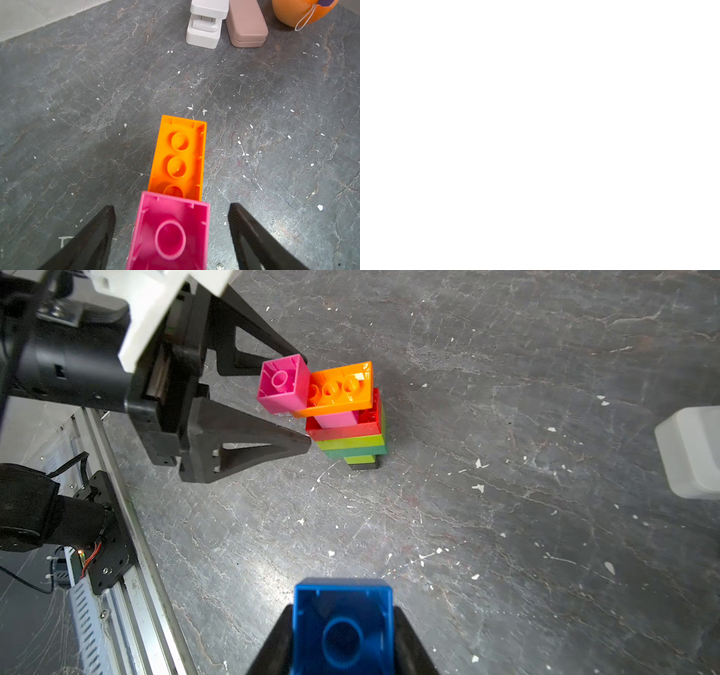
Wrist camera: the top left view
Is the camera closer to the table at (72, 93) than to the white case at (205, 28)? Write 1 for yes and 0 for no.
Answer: 1
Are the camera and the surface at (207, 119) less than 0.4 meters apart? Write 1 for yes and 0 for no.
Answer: 1
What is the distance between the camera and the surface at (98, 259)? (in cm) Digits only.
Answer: 8.3
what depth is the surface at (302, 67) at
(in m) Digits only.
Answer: 0.317
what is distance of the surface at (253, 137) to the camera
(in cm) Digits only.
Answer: 25.0
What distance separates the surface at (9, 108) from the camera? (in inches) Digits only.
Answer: 9.0
